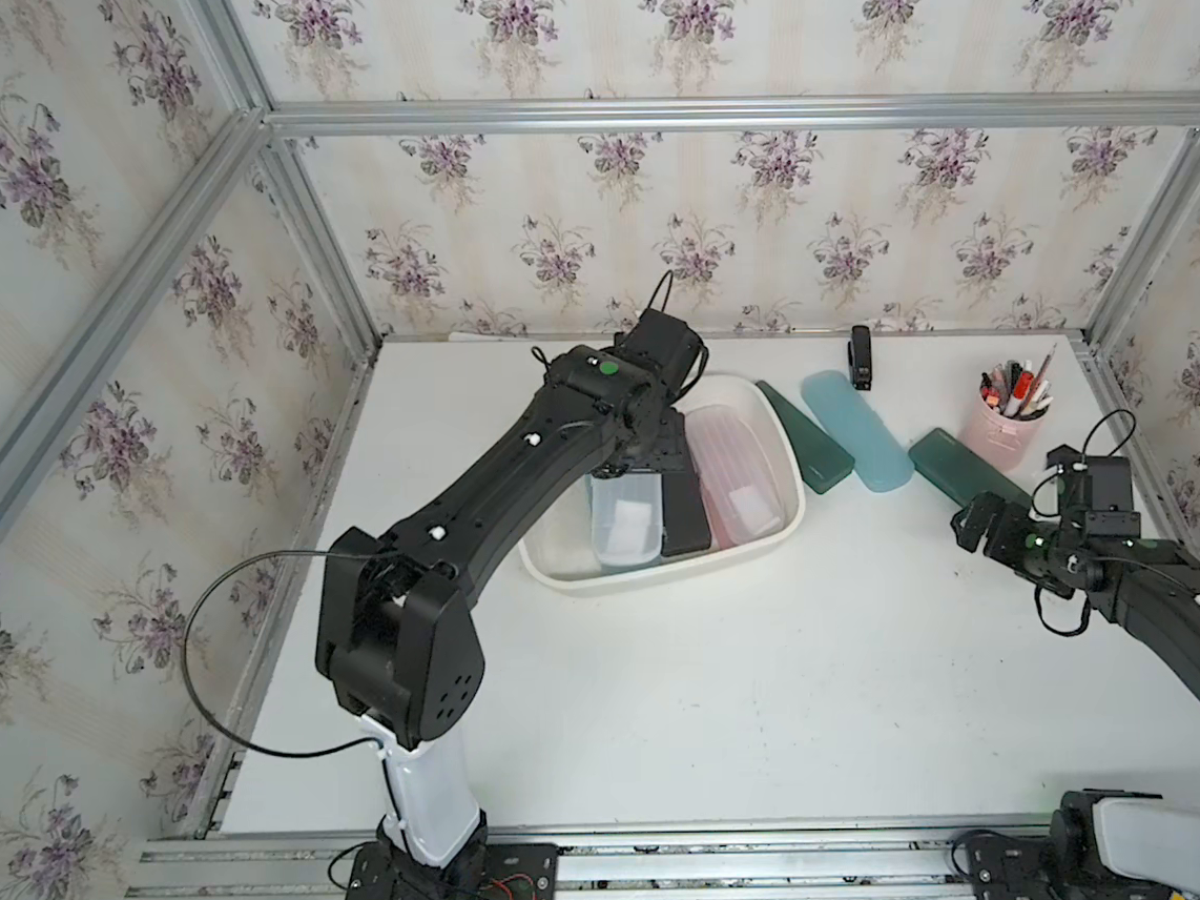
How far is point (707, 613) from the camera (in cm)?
93.5
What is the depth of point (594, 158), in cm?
104.0
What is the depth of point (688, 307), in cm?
122.2
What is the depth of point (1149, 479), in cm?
110.8
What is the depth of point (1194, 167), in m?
1.021
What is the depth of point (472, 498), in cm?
50.7
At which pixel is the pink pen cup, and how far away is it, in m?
(1013, 399), 1.015 m
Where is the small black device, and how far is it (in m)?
(860, 353), 1.170 m
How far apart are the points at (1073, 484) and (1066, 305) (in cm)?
63.3
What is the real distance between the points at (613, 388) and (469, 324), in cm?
72.5
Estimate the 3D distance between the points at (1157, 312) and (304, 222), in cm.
123.4
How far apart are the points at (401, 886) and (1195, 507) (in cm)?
106.0
